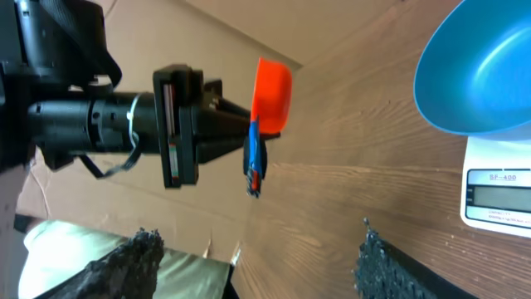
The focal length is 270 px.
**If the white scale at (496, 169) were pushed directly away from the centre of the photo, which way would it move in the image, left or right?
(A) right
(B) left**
A

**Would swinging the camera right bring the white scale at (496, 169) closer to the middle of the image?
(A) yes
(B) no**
A

